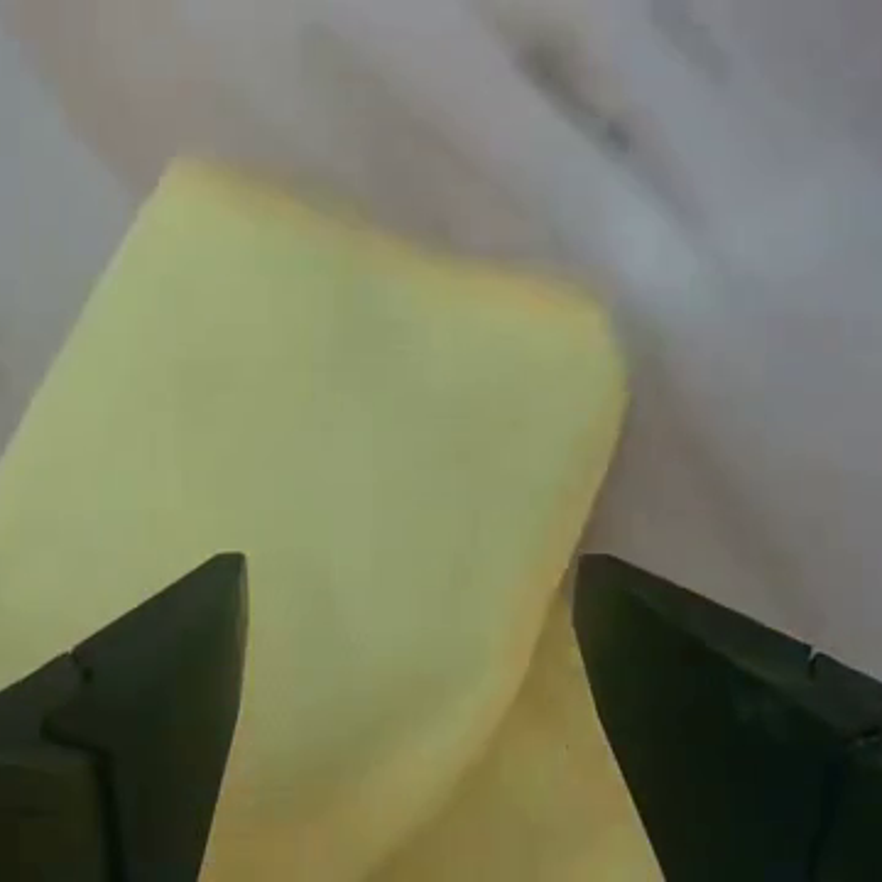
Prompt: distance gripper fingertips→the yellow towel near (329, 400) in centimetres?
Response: 5.5 centimetres.

